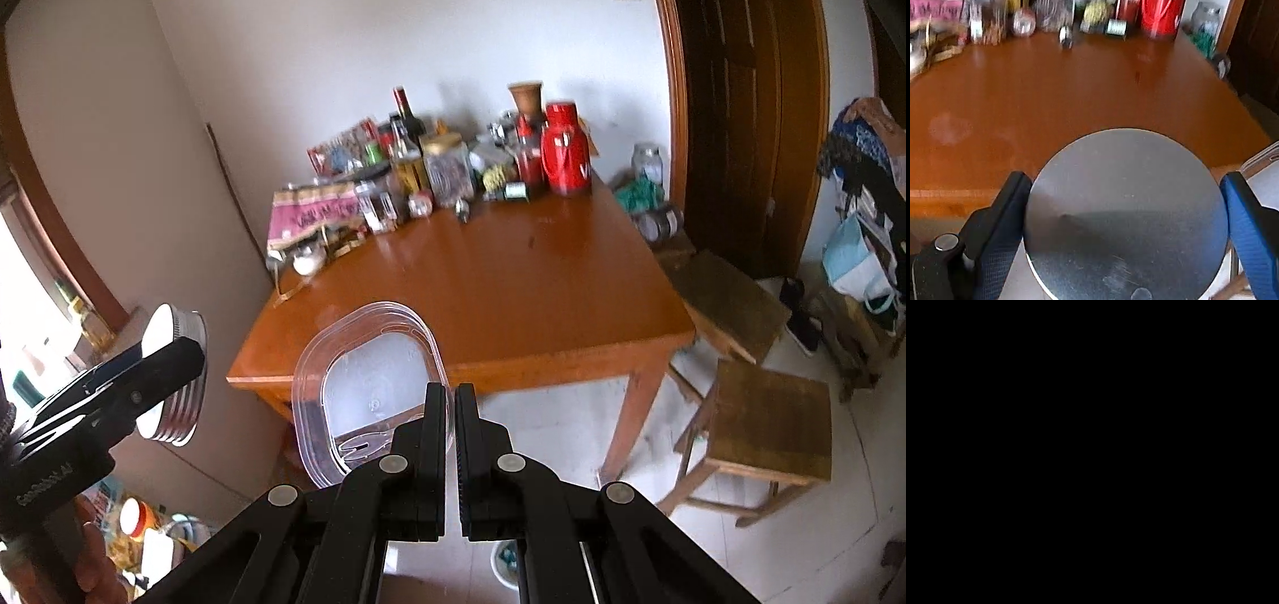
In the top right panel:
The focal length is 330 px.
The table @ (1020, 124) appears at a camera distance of 514 millimetres.
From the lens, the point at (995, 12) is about 621 millimetres away.
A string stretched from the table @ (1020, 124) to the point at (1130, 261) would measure 444 millimetres.
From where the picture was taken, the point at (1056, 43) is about 696 millimetres away.
